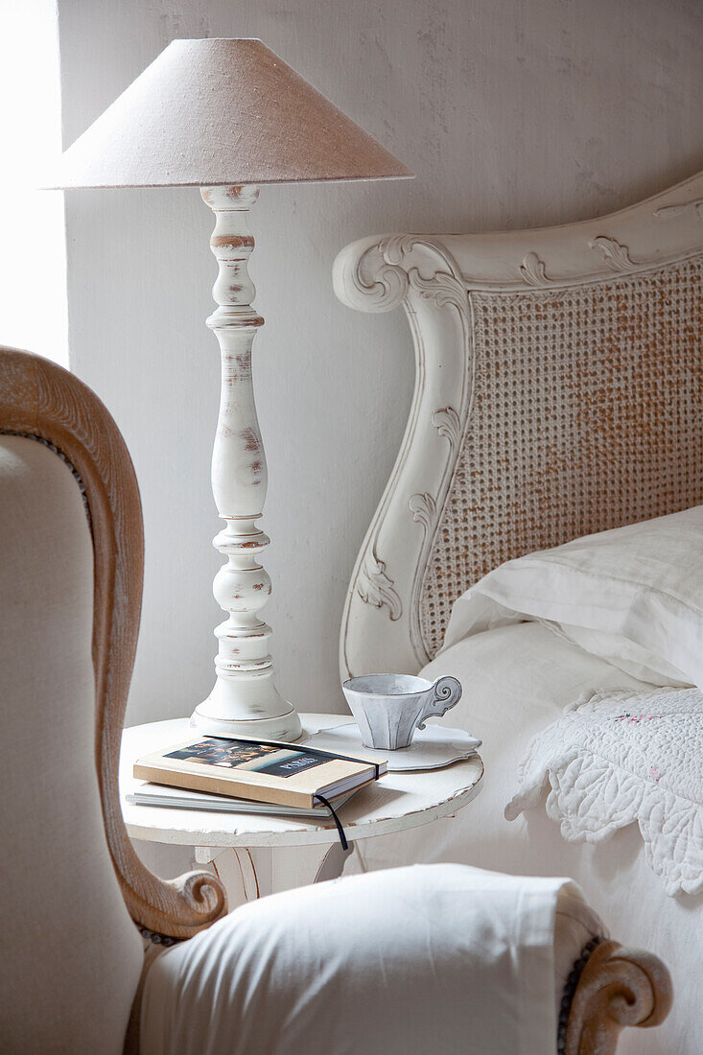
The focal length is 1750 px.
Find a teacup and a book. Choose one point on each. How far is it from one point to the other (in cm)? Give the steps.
Teacup: at (397, 706), depth ≈ 179.2 cm
Book: at (259, 770), depth ≈ 168.5 cm
Difference across the image ≈ 14.6 cm
Depth difference = 179.2 - 168.5 = 10.7 cm
Distance = √(difference across the image² + depth difference²) = √(14.6² + 10.7²) = 18.1 cm
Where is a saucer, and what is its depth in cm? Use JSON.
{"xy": [405, 758], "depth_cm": 179.7}
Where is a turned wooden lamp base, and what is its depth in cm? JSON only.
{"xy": [238, 503], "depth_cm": 183.2}
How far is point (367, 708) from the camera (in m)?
1.80
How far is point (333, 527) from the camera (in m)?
2.17
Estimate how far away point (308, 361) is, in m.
2.13
